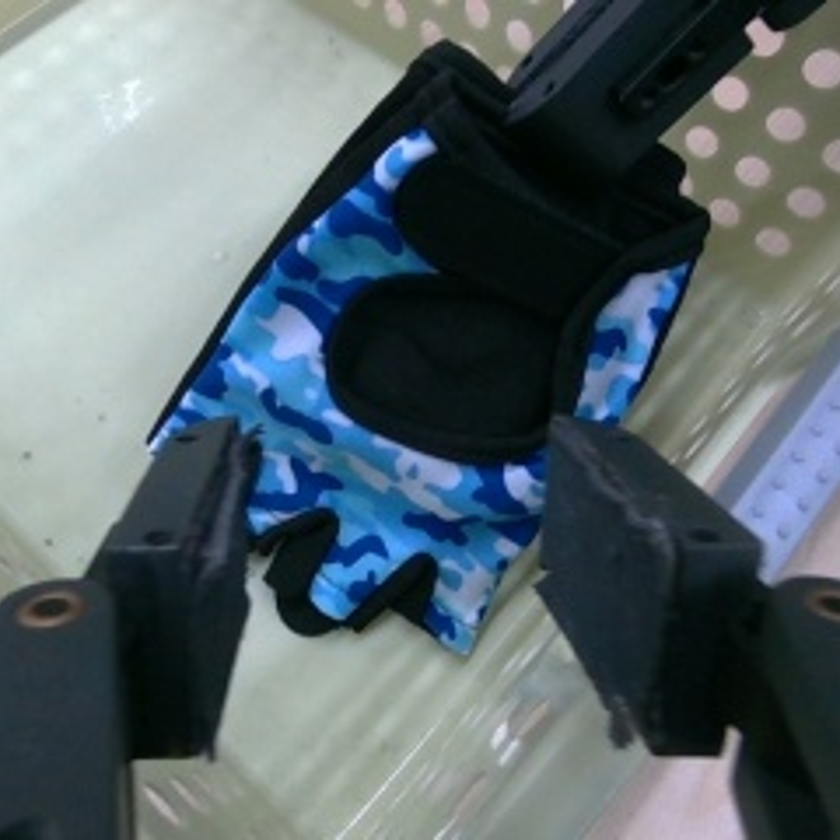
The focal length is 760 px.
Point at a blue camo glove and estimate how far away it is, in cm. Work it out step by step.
Location: (453, 309)
Edges: (277, 589), (549, 173)
Span in pixels = sqrt((549 - 277)^2 + (589 - 173)^2) = 497 px
Physical span ≈ 11.2 cm
Depth = focal length * physical span / span in pixels = 760 * 11.2 / 497 = 17.1 cm
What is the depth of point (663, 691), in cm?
7.3
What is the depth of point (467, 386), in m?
0.166
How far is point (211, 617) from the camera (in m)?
0.078
